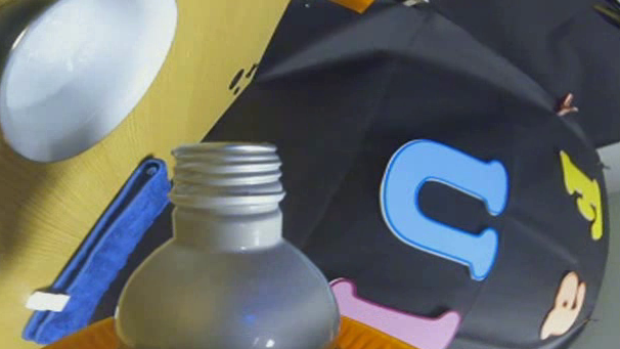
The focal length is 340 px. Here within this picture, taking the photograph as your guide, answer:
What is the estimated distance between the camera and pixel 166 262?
81 mm

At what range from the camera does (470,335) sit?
0.56 metres

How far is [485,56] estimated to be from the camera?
0.56 metres

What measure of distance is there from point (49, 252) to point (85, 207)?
63 mm

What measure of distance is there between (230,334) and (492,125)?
666 mm

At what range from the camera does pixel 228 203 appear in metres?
0.08

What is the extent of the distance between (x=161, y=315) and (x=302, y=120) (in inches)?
22.47

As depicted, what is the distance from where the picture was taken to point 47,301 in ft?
0.73

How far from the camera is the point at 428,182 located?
588mm

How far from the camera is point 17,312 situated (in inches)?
6.93

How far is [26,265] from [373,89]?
24.04 inches

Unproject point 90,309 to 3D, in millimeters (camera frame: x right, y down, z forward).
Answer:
(-290, 214, 336)

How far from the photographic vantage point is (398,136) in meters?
0.60

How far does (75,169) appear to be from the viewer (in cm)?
19.9

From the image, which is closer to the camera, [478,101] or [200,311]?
[200,311]

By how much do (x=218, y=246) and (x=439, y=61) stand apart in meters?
0.64

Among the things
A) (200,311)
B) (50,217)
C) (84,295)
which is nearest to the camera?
(200,311)

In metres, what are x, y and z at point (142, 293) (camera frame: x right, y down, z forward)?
(-0.045, 0.038, 0.076)

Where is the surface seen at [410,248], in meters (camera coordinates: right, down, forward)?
(0.191, 0.147, 0.568)

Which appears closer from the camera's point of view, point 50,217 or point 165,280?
point 165,280

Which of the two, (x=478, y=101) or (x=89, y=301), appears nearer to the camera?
(x=89, y=301)

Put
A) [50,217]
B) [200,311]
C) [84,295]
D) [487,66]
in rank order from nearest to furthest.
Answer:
[200,311] → [50,217] → [84,295] → [487,66]

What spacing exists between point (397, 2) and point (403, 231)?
51.0 centimetres
